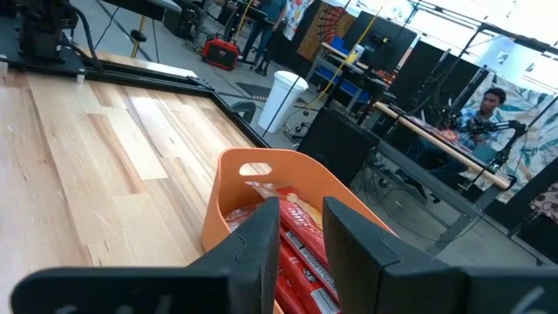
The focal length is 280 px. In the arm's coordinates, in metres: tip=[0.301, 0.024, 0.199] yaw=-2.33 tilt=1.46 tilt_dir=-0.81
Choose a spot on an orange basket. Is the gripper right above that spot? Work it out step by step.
Orange basket: pixel (297, 171)
Going straight down, the gripper lands: below the picture
Offset right in the picture: about 0.076 m
Offset up in the picture: about 0.279 m
Picture right, in the arm's axes = (cos(yaw), sin(yaw)) = (cos(-2.33), sin(-2.33)) = (-0.688, -0.725)
Picture up, in the arm's axes = (-sin(yaw), cos(yaw)) = (0.725, -0.688)
Move = offset right * picture right + offset up * picture up = 0.076 * (-0.688, -0.725) + 0.279 * (0.725, -0.688) = (0.150, -0.247) m
Goal = tip + move = (0.301, 0.024) + (0.150, -0.247) = (0.451, -0.223) m
Length of the move = sqrt(0.150^2 + (-0.247)^2) = 0.289 m
Lined up (within 0.02 m)? 0.289 >= 0.02, so no
